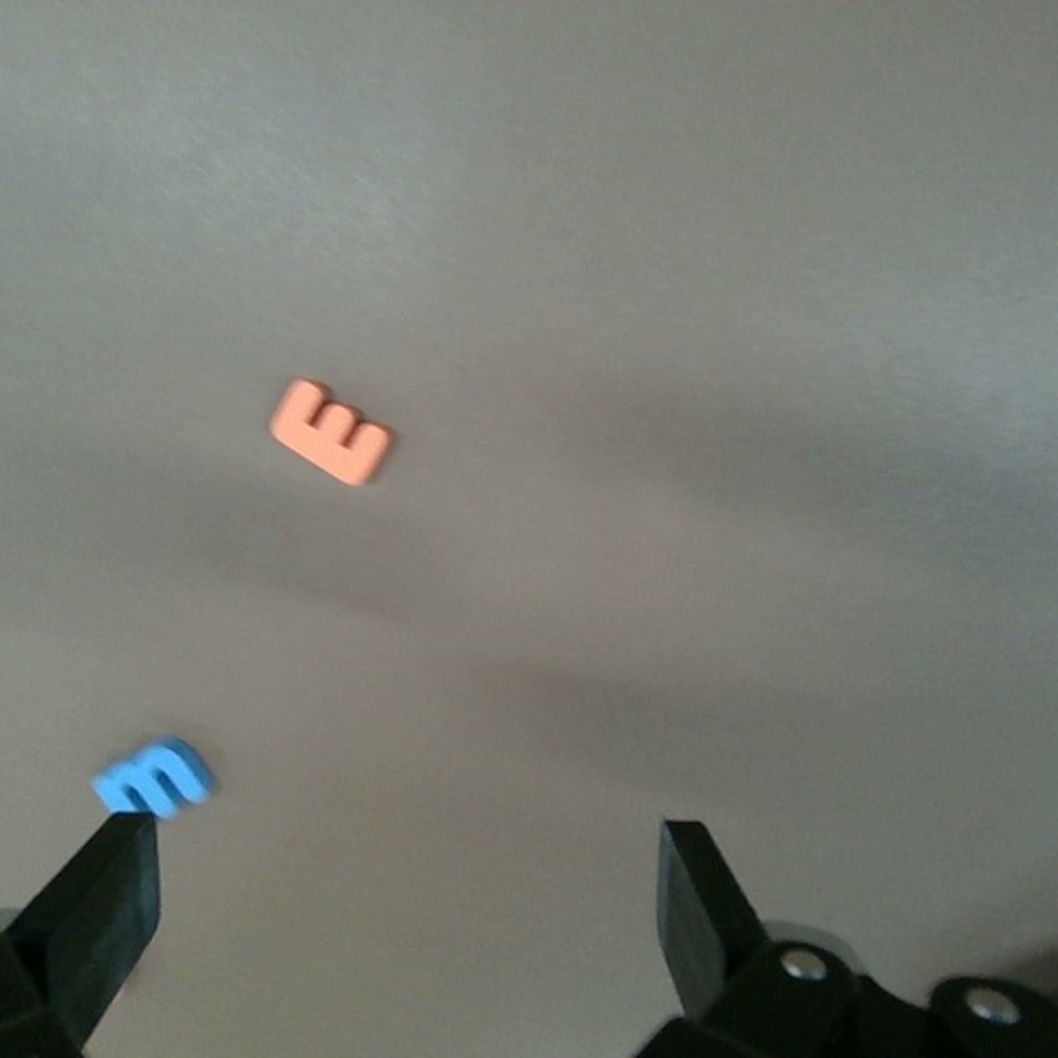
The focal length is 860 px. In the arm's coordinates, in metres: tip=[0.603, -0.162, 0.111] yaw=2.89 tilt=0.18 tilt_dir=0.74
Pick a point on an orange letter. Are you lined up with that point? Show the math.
Orange letter: pixel (320, 430)
Spot straight below the gripper: (466, 645)
Error right in the picture ≈ -0.042 m
Error up in the picture ≈ 0.071 m
Picture right, in the arm's axes = (cos(yaw), sin(yaw)) = (cos(2.89), sin(2.89)) = (-0.969, 0.249)
Picture up, in the arm's axes = (-sin(yaw), cos(yaw)) = (-0.249, -0.969)
Move = error right × picture right + error up × picture up = -0.042 × (-0.969, 0.249) + 0.071 × (-0.249, -0.969) = (0.023, -0.079) m
Target = tip + move = (0.603, -0.162) + (0.023, -0.079) = (0.626, -0.241) m
Length of the move = √(0.023² + (-0.079)²) = 0.082 m
Lined up (within 0.02 m)? 0.082 ≥ 0.02, so no
